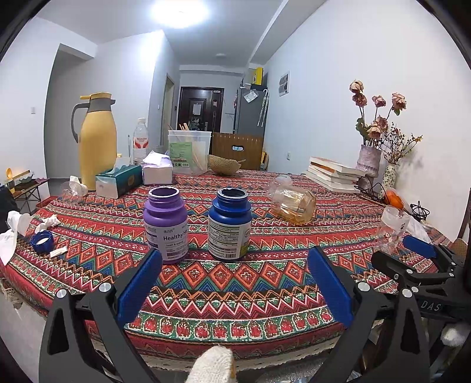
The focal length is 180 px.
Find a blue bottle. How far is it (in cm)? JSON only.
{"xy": [229, 221], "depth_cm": 23.4}
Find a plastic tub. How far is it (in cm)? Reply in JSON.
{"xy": [188, 146], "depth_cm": 64.7}
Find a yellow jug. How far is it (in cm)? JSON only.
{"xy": [97, 140], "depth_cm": 40.4}
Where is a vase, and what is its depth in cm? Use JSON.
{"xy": [370, 156], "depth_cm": 69.1}
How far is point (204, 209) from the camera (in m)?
0.42
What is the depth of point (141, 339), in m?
0.12
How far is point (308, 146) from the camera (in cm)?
164.5
